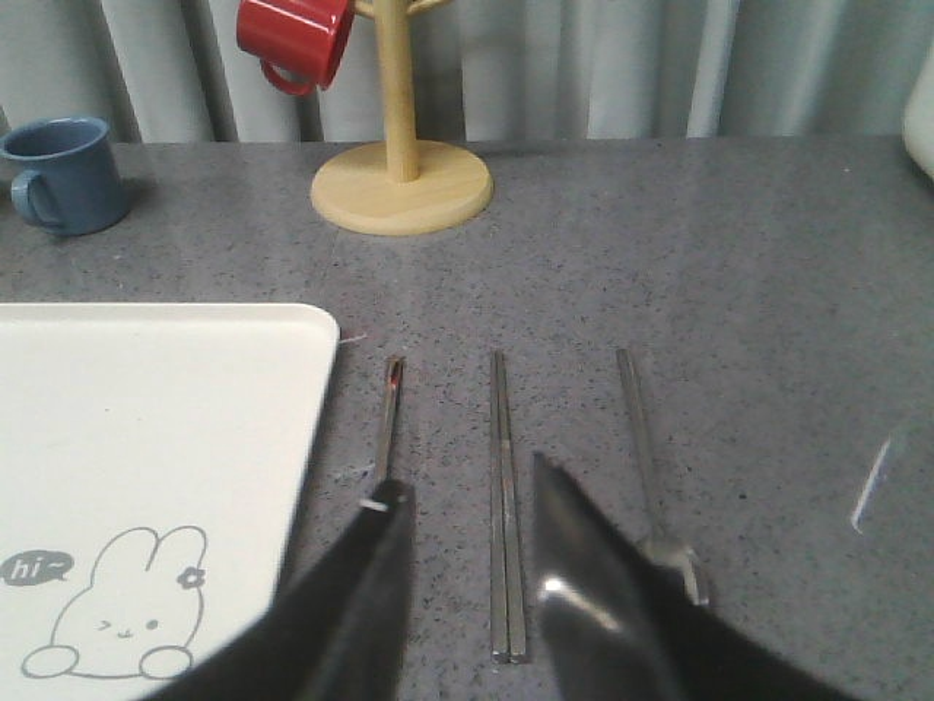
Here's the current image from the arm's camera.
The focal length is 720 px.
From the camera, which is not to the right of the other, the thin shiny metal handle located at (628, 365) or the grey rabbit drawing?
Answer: the grey rabbit drawing
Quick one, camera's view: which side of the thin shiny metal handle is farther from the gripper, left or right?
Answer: right
